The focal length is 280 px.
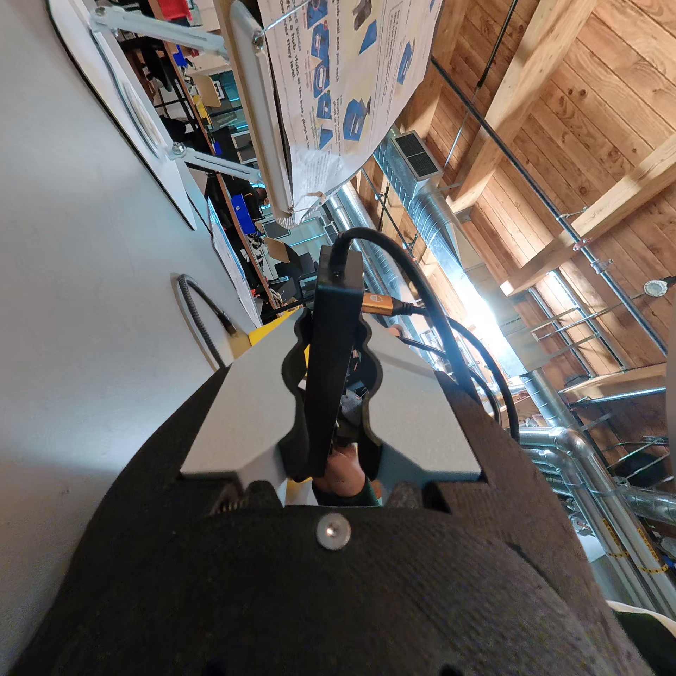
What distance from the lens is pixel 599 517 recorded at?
2.282 m

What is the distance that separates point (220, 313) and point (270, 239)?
265.2 cm

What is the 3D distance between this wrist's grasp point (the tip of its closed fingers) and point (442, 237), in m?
3.282

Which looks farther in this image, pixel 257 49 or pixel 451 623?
pixel 257 49

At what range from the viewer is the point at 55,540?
7.8 cm

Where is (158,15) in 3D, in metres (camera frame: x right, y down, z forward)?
(-0.689, -1.238, 1.089)

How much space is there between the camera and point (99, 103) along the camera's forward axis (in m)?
0.238

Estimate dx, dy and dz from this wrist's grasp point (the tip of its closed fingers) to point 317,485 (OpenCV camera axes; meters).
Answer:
(-0.023, 0.184, 0.173)

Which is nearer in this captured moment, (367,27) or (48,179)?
(48,179)

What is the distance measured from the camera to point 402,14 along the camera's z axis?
0.357 meters

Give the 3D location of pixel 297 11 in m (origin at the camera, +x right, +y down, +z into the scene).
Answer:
(-0.035, -0.284, 0.246)

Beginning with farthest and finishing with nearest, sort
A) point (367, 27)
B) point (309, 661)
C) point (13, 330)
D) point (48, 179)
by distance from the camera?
point (367, 27)
point (48, 179)
point (13, 330)
point (309, 661)

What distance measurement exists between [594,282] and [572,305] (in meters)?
0.326

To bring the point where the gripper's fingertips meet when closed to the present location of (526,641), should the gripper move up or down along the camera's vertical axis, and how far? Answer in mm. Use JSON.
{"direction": "down", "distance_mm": 56}

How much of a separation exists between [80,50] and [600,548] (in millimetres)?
4025

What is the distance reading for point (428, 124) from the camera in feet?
12.371

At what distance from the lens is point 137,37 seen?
9.901 ft

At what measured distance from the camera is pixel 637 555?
203.5cm

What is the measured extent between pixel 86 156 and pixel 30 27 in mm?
80

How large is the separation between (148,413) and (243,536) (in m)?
0.119

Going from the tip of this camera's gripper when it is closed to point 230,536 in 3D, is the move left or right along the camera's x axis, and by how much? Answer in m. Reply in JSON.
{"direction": "left", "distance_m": 0.019}

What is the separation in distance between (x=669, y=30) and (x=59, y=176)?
10.204 ft

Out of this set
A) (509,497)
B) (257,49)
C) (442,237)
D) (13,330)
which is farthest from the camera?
(442,237)

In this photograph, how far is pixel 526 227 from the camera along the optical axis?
3.049 meters

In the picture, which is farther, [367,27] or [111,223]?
[367,27]

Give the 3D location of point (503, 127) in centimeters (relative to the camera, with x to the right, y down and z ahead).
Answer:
(151.8, -192.8, 260.4)

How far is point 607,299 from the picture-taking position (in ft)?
8.386
